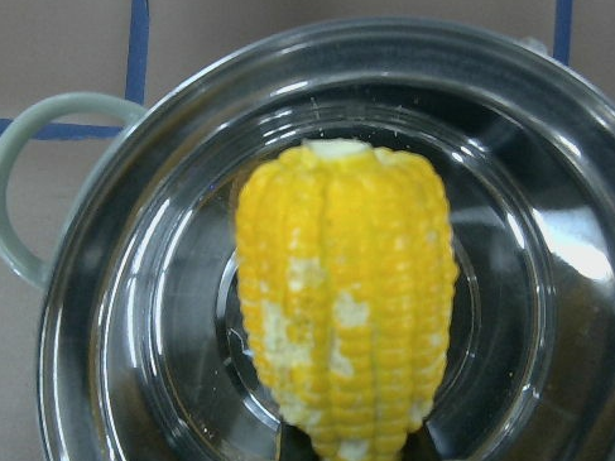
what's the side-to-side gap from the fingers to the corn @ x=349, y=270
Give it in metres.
Left by 0.003 meters.

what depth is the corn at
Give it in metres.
Approx. 0.121 meters.

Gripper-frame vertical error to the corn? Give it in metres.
Up by 0.053 meters.

